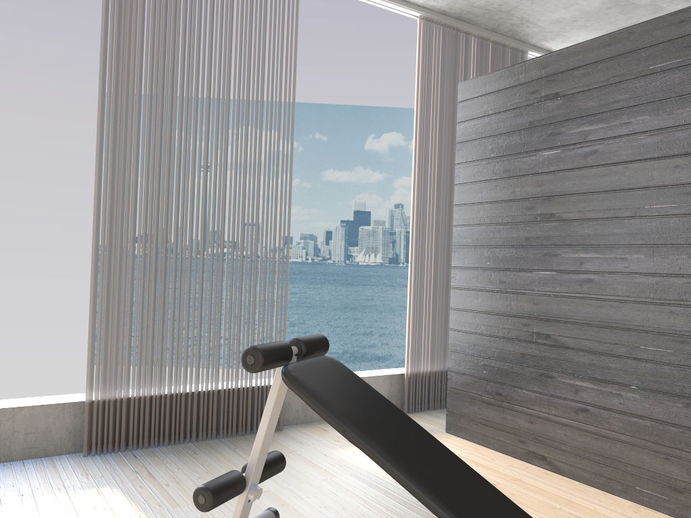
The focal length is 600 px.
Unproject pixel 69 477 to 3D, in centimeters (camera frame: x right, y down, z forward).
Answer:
(-124, 98, 269)

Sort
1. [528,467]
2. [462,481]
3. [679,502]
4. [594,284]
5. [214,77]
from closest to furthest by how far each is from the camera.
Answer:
[462,481] < [679,502] < [594,284] < [528,467] < [214,77]

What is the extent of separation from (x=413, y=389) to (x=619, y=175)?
2026 millimetres

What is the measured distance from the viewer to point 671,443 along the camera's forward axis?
2.51 meters

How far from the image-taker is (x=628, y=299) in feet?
8.84

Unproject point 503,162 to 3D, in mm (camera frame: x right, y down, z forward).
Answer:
(881, -538, 3346)

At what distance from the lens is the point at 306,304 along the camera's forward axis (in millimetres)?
32740

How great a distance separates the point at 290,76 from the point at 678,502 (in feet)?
9.54

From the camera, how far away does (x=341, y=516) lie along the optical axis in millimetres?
2383

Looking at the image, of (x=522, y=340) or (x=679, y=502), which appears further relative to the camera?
(x=522, y=340)

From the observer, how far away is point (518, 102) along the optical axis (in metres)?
3.27

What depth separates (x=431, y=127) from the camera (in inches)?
165

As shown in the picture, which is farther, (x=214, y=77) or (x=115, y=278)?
(x=214, y=77)

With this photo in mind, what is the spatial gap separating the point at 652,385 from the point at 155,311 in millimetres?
2432

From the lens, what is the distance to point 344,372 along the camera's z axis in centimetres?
200

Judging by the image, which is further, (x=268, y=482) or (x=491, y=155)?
(x=491, y=155)

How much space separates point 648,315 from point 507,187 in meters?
1.04

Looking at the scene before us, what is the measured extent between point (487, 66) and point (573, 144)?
5.66 ft

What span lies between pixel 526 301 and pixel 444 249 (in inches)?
44.8

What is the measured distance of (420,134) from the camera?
13.5 ft

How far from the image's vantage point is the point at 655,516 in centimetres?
250

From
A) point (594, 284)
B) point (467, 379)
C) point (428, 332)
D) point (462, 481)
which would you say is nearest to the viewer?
point (462, 481)

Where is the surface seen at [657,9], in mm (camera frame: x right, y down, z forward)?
(2064, -1649, 3957)
